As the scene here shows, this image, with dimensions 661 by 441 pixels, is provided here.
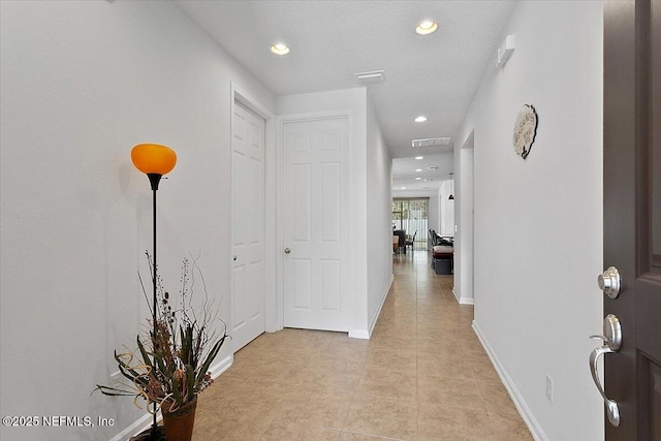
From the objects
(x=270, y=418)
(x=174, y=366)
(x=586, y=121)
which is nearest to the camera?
(x=586, y=121)

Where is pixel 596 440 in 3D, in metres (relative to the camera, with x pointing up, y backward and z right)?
(-0.82, -1.20, 0.99)

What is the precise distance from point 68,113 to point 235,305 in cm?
202

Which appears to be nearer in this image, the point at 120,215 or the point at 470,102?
the point at 120,215

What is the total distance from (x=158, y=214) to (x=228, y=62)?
155 cm

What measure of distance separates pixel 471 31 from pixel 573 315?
2.12 meters

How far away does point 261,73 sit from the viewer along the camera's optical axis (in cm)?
315

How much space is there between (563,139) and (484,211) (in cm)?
168

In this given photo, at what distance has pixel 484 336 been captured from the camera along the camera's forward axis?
3.12m

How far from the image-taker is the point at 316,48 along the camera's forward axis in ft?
8.76

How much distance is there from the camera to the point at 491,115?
2781 millimetres

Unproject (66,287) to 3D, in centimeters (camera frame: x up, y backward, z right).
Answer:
(-31, -147, -121)

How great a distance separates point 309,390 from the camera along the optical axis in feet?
7.60

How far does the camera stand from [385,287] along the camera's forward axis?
17.7ft

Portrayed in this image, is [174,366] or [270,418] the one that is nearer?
[174,366]

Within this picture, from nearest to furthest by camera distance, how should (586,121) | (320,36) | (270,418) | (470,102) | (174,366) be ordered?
1. (586,121)
2. (174,366)
3. (270,418)
4. (320,36)
5. (470,102)

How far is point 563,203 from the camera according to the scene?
145 cm

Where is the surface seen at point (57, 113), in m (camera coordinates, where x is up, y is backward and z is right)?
(0.48, -1.44, -1.23)

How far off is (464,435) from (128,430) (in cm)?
187

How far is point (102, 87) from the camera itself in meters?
1.66

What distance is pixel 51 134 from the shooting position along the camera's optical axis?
141cm

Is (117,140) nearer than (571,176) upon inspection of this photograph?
No

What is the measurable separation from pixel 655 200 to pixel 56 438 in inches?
88.5
